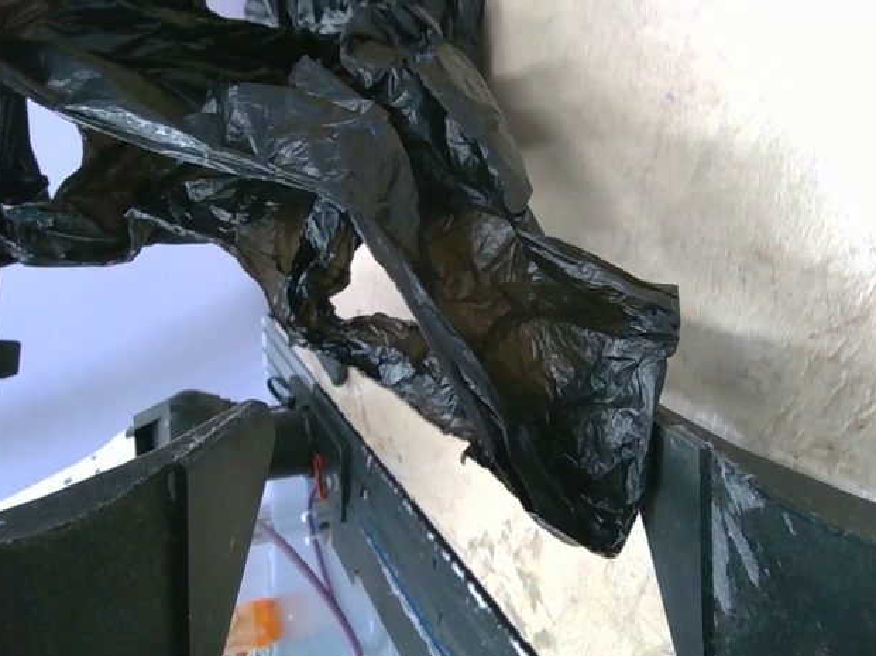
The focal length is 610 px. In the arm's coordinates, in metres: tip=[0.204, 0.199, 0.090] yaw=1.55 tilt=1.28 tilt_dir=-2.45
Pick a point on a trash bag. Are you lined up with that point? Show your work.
Trash bag: at (295, 133)
Where the gripper would land, going straight down: (685, 435)
Gap right in the picture ≈ -0.015 m
Gap up in the picture ≈ 0.079 m
Picture right, in the arm's axes = (cos(yaw), sin(yaw)) = (cos(1.55), sin(1.55)) = (0.021, 1.000)
Picture up, in the arm's axes = (-sin(yaw), cos(yaw)) = (-1.000, 0.021)
Move = gap right × picture right + gap up × picture up = -0.015 × (0.021, 1.000) + 0.079 × (-1.000, 0.021) = (-0.079, -0.013) m
Target = tip + move = (0.204, 0.199) + (-0.079, -0.013) = (0.125, 0.186) m
Distance to move = √((-0.079)² + (-0.013)²) = 0.080 m
Lined up (within 0.02 m)? 0.080 ≥ 0.02, so no
